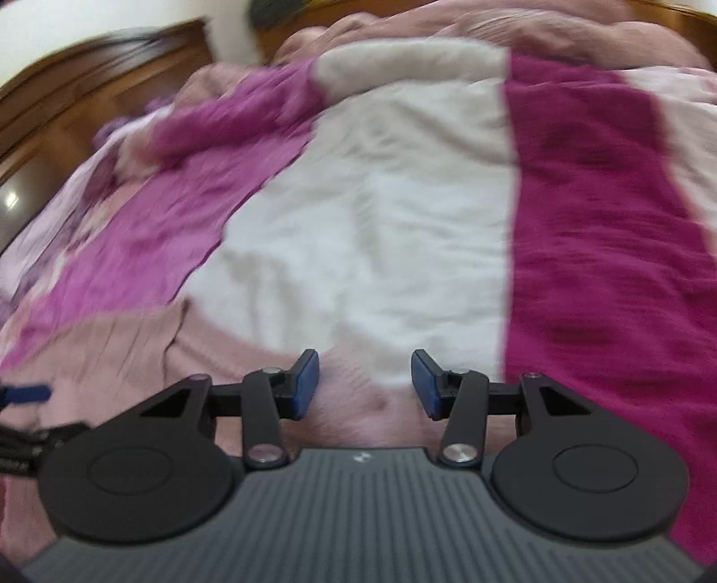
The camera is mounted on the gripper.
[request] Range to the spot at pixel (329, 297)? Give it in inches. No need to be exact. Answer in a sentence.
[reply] The estimated depth of the spot at pixel (329, 297) from the camera is 9 inches.
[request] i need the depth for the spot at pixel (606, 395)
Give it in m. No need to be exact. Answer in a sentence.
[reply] Along the camera's viewing axis, the spot at pixel (606, 395) is 0.12 meters out.
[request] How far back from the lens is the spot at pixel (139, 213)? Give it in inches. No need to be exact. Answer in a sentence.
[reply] The spot at pixel (139, 213) has a depth from the camera of 19 inches.
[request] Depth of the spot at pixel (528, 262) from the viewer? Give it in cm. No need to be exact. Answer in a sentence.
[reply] The spot at pixel (528, 262) has a depth from the camera of 20 centimeters.
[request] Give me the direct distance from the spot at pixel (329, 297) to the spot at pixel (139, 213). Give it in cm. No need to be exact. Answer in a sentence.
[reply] In the real scene, the spot at pixel (329, 297) and the spot at pixel (139, 213) are separated by 46 centimeters, point to point.
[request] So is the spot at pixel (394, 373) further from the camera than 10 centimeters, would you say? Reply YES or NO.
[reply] YES
